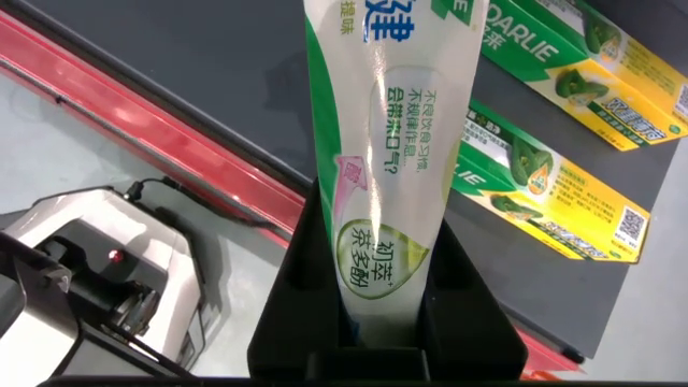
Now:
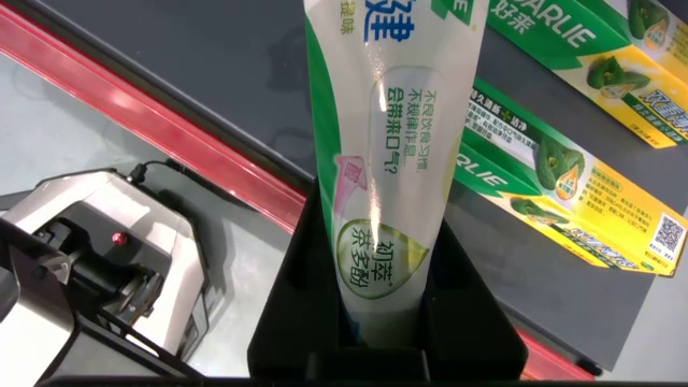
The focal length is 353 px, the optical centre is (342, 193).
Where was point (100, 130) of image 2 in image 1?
[97, 150]
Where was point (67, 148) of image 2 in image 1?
[63, 168]
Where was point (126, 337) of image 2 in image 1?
[129, 344]
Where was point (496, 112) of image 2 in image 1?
[472, 117]
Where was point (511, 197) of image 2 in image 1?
[490, 194]
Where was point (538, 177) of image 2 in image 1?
[512, 175]
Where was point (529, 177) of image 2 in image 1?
[504, 175]
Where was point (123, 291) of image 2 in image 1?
[118, 310]
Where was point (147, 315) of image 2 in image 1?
[143, 334]
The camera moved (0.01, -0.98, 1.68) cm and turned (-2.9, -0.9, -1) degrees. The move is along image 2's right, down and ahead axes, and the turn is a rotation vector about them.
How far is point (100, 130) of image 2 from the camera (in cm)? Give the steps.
Match in image 1: (97, 150)
Lens distortion: small
Corrected for the turn = (97, 150) rotated by (2.9, 0.9, 1) degrees = (104, 128)
Shift in x = 104 − 100 = 4 px, too small to triangulate
Depth ≈ 103.1 cm
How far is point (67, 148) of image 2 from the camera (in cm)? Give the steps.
Match in image 1: (63, 168)
Lens distortion: small
Corrected for the turn = (63, 168) rotated by (2.9, 0.9, 1) degrees = (71, 146)
Shift in x = 71 − 67 = 4 px, too small to triangulate
Depth ≈ 102.3 cm
